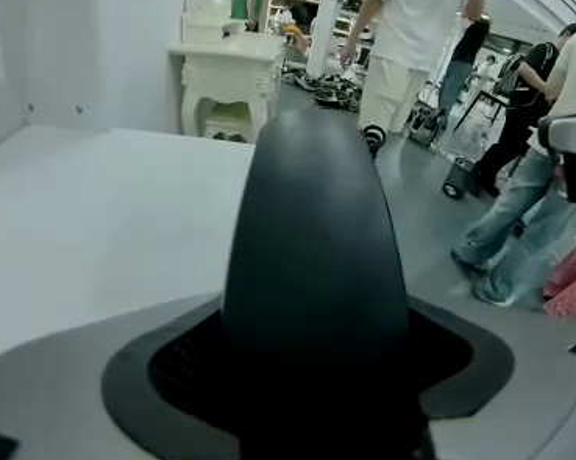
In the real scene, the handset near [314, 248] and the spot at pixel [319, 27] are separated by 3.47 m, point to point.
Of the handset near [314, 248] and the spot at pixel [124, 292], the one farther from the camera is the spot at pixel [124, 292].
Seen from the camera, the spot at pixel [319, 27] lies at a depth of 2.33 m.
